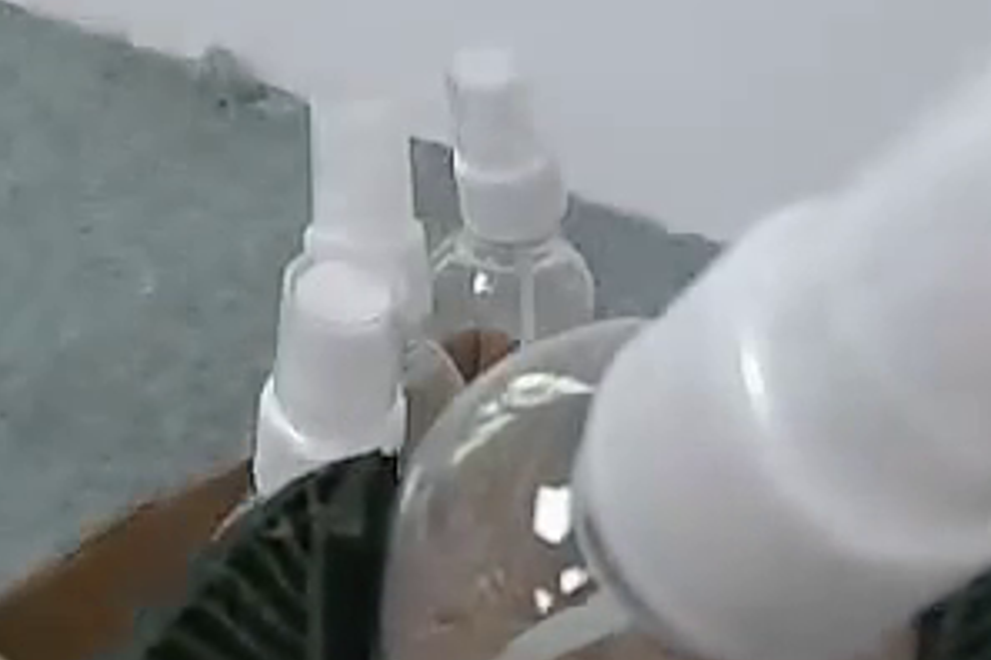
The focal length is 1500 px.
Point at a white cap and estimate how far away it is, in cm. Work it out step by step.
Location: (508, 178)
Edge pixels: (455, 151), (537, 139)
Size in pixels = sqrt((537 - 455)**2 + (151 - 139)**2) = 83 px
Physical size ~ 1.8 cm
Distance = focal length * physical size / size in pixels = 1500 * 1.8 / 83 = 32.5 cm
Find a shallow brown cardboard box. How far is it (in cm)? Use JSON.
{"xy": [71, 595], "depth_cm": 30.2}
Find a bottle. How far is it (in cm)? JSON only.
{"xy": [515, 281], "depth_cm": 33.2}
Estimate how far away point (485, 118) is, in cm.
31.5
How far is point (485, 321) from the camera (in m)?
0.338
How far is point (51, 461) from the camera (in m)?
0.412
